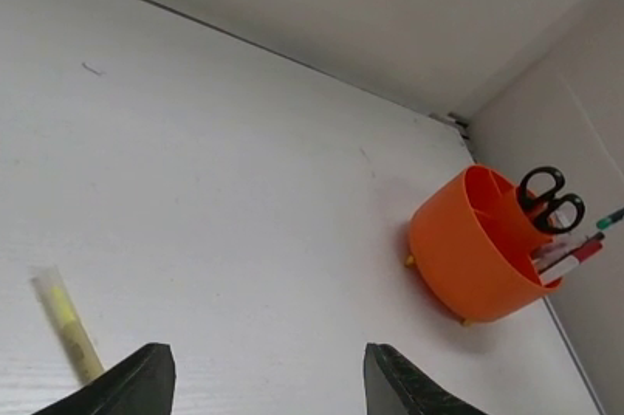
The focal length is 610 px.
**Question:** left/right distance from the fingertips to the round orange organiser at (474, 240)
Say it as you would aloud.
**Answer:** Right: one hundred seventy-five millimetres

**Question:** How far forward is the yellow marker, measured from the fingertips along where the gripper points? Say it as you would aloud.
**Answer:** One hundred fifty millimetres

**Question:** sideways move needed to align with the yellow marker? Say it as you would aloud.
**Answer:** Left: one hundred forty millimetres

